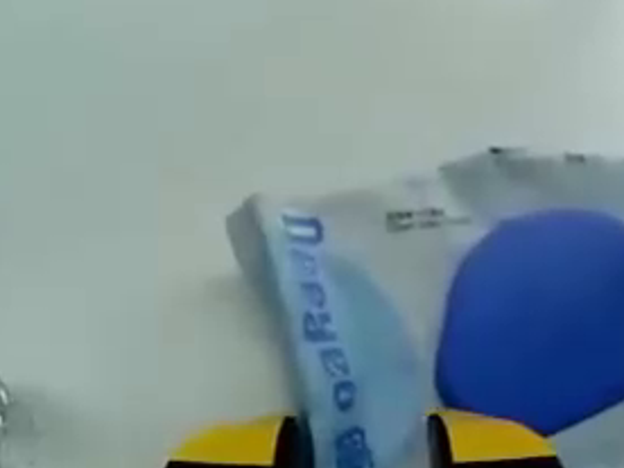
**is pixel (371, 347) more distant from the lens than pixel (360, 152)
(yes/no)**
no

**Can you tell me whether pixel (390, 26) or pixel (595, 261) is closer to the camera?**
pixel (595, 261)

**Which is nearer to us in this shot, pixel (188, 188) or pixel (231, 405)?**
pixel (231, 405)

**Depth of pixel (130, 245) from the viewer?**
6.2 in

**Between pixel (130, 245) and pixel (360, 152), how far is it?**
3.6 in

